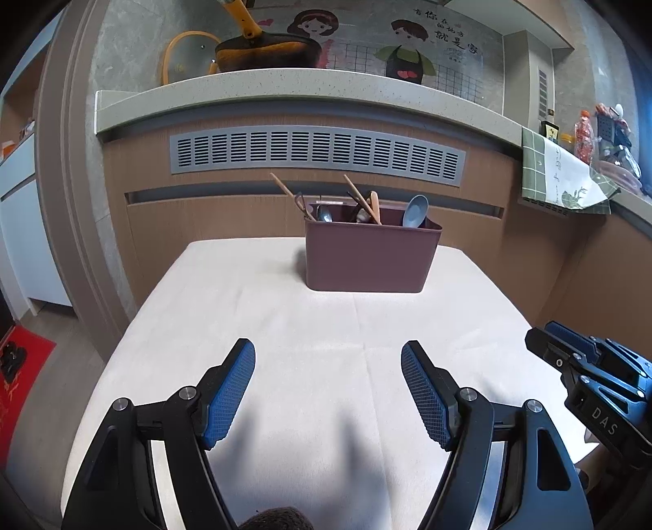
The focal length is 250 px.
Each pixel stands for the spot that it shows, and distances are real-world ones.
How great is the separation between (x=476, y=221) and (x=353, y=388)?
1.592 ft

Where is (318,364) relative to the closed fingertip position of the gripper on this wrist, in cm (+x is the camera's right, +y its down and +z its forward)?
(-0.8, 5.8, 11.5)

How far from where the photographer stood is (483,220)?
1.636ft

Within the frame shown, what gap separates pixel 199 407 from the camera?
6.6 cm

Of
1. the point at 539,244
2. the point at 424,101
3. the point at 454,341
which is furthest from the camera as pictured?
the point at 539,244

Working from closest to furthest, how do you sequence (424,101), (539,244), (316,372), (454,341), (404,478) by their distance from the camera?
(404,478) < (316,372) < (454,341) < (424,101) < (539,244)

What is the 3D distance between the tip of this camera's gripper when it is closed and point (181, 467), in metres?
0.097

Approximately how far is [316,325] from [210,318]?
0.444 ft

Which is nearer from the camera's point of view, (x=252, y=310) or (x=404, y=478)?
(x=404, y=478)

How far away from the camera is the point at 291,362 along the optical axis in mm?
246

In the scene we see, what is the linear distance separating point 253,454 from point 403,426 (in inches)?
5.16

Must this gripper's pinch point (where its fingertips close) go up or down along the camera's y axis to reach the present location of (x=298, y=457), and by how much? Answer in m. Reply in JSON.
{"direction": "down", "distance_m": 0.110}

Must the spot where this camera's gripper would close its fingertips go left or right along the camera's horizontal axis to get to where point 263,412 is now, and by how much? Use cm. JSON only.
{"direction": "left", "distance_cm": 5.5}

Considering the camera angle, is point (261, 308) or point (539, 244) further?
point (539, 244)

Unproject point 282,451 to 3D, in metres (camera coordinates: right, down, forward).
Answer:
(-0.036, 0.143, 0.163)

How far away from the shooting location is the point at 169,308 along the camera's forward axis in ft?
0.964

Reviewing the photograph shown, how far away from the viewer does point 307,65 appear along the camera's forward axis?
51.4 cm

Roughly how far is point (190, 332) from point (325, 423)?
0.619 ft

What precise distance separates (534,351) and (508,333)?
199mm

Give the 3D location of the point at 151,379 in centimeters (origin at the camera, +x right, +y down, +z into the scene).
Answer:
(-18.3, 11.0, 19.8)

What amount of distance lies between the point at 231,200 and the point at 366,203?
268 millimetres

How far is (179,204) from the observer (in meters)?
0.439

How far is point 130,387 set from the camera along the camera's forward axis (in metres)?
0.181

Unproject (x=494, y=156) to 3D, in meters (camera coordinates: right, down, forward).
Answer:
(0.377, -0.265, 0.421)

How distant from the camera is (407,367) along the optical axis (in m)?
0.108

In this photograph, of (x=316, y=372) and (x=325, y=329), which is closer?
(x=316, y=372)

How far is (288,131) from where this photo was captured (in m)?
0.391
